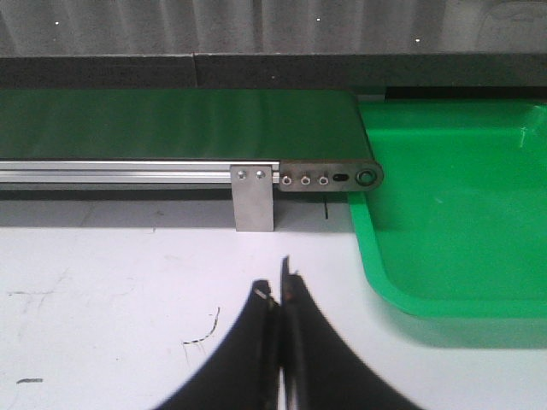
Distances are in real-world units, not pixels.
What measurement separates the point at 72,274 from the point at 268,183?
0.170 meters

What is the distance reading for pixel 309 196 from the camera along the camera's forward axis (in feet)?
1.332

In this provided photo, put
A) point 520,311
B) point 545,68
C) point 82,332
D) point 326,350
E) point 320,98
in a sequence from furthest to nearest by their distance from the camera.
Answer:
point 545,68, point 320,98, point 82,332, point 520,311, point 326,350

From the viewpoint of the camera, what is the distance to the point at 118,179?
1.121 ft

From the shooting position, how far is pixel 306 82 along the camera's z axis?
492 mm

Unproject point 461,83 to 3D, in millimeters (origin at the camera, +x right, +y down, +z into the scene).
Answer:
(217, -127, 483)

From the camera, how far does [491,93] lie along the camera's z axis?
50.0 cm

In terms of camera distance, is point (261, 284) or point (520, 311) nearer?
point (261, 284)

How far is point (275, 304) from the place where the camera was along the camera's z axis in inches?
3.78

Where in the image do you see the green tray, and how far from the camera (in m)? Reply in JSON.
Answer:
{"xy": [461, 214], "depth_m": 0.379}

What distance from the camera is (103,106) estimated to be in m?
0.422

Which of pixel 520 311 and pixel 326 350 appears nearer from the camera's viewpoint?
pixel 326 350

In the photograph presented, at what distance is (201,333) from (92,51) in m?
0.371

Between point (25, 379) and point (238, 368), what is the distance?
0.819ft

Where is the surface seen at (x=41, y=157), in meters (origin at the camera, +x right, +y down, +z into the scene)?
(-0.185, -0.030, 0.343)

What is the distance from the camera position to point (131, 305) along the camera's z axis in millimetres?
305

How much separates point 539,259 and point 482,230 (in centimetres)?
4.7

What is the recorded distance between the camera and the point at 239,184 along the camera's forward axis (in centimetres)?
33.9
